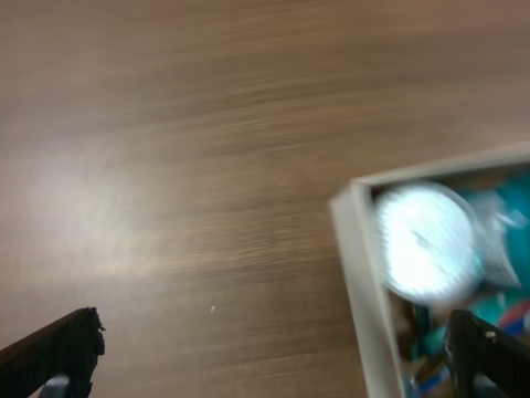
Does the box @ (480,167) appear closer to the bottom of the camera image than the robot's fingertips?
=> no
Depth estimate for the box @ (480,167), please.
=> 23.6 cm
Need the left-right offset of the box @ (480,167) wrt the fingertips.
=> 13.8 cm right
